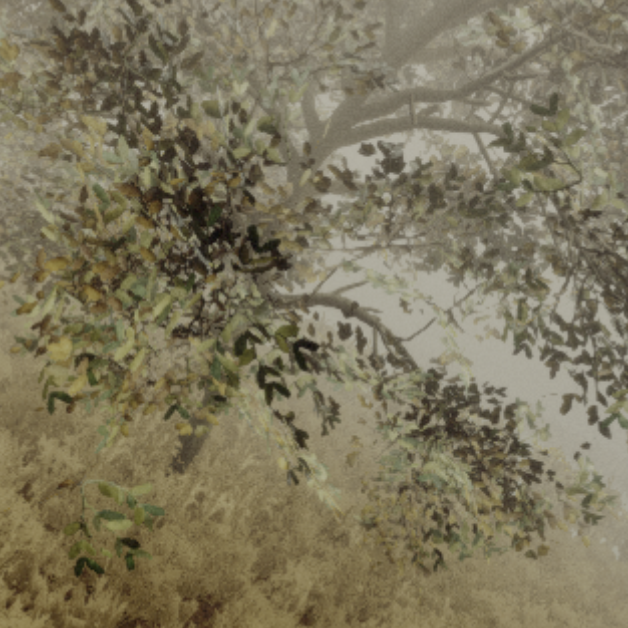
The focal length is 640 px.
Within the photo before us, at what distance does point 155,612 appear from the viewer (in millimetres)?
5122

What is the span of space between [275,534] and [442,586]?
2.75 meters

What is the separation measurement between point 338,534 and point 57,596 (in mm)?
3929

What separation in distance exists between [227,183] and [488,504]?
4207 millimetres

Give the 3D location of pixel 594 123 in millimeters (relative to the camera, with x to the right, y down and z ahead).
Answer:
(2611, -1755, 5963)

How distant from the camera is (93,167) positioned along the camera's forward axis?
3.98 m

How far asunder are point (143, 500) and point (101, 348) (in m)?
3.48

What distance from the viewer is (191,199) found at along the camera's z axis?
302 cm

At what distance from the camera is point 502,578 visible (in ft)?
28.8

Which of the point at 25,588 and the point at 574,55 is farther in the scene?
the point at 574,55

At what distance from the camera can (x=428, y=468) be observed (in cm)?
560

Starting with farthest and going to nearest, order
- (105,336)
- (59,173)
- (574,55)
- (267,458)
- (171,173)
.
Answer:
(59,173), (267,458), (574,55), (171,173), (105,336)

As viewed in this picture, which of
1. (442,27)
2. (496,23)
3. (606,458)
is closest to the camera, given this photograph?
(496,23)

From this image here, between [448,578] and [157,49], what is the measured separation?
7901 millimetres

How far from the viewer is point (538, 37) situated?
23.9ft

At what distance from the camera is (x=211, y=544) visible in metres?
5.62

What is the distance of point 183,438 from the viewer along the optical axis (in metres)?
7.75

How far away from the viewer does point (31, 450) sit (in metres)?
6.70

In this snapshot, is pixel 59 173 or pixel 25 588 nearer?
pixel 25 588

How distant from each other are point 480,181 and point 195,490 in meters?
3.95

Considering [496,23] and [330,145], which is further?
[330,145]

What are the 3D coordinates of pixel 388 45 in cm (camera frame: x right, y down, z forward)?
(86, -305, 743)

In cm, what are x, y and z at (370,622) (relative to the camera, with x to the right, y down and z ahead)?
(55, 299, 607)
